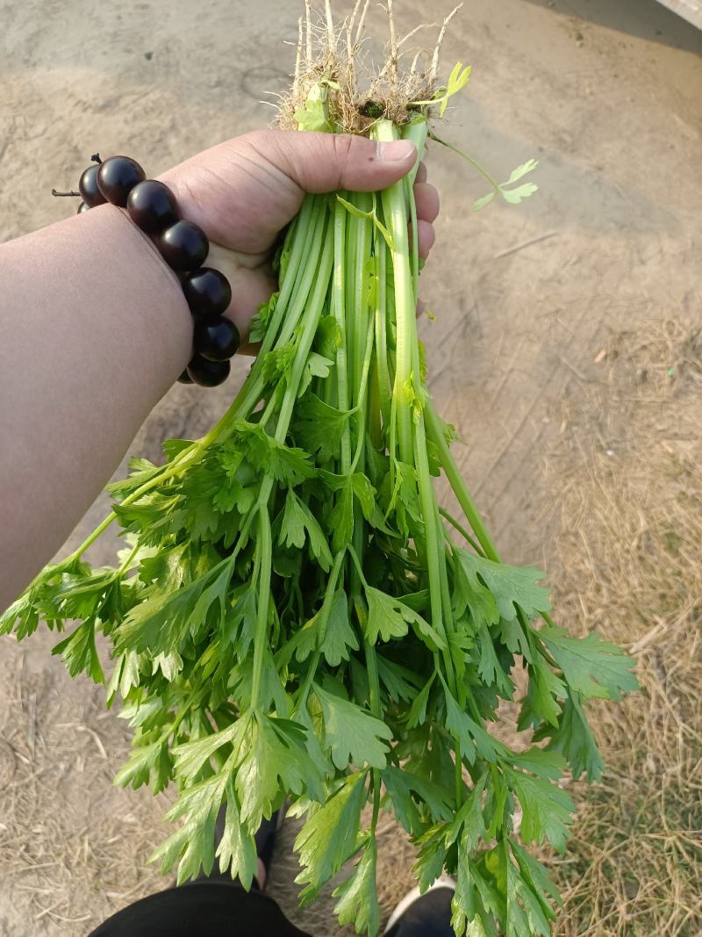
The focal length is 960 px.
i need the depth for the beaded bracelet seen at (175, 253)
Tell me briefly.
The beaded bracelet seen at (175, 253) appears at a camera distance of 29.8 centimetres.
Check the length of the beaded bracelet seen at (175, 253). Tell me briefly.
Measured along its longest side, the beaded bracelet seen at (175, 253) is about 7.8 centimetres.
